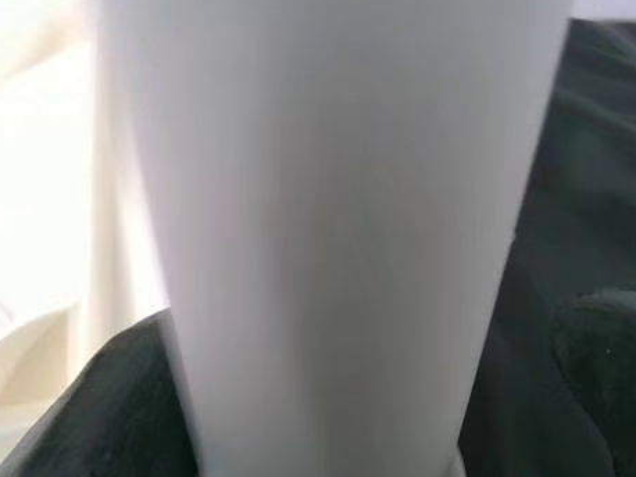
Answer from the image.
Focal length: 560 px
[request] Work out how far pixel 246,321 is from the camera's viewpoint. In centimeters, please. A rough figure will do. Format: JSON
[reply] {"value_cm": 6}
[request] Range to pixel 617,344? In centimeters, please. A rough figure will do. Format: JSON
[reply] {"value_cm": 8}
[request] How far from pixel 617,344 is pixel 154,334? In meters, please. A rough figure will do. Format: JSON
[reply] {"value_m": 0.06}
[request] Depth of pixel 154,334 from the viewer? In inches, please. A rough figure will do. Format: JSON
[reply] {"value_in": 3}
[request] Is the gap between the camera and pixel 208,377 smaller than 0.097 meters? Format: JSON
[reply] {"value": true}
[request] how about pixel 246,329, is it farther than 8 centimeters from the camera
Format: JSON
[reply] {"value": false}
